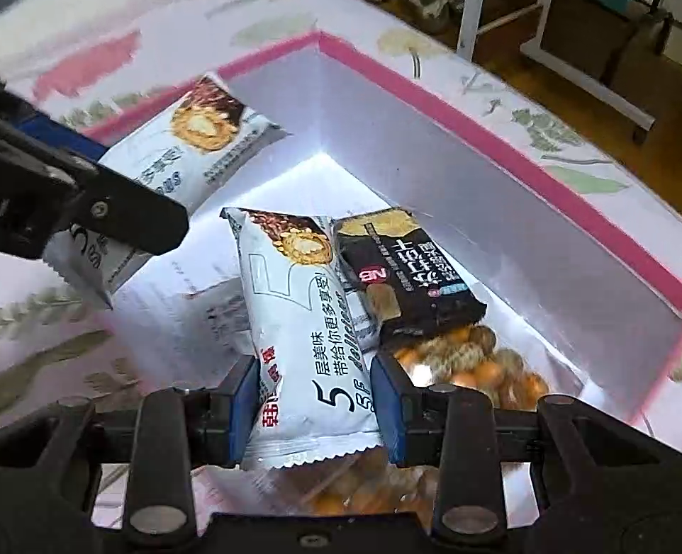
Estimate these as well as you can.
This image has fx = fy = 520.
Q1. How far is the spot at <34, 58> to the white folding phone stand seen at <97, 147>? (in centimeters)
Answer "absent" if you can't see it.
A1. absent

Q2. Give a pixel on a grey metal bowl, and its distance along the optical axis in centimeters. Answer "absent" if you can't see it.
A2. absent

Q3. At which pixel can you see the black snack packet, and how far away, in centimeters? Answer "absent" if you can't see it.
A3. <408, 278>, 28.8 cm

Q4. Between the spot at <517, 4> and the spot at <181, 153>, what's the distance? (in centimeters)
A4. 137.6

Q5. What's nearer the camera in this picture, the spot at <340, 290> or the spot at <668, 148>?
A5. spot at <340, 290>

